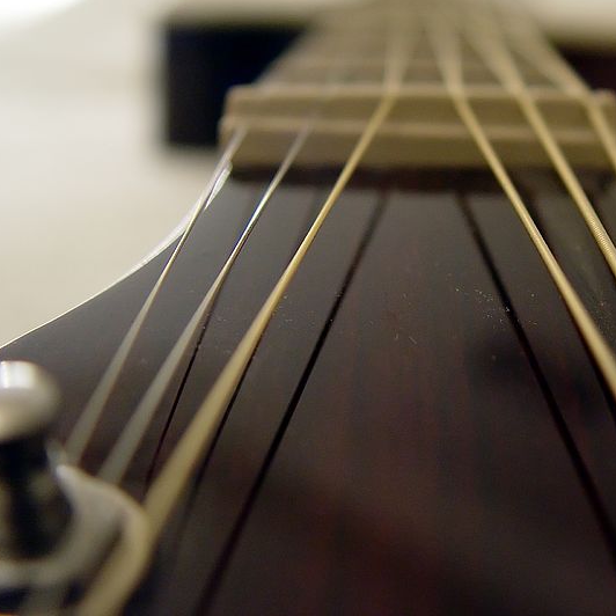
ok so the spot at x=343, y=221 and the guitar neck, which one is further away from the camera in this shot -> guitar neck
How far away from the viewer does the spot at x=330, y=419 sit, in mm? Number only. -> 98
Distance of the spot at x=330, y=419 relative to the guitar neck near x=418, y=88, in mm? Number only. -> 63
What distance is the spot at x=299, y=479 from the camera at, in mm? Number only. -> 94
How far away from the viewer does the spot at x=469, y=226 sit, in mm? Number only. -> 121
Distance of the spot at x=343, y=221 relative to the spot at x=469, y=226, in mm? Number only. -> 11
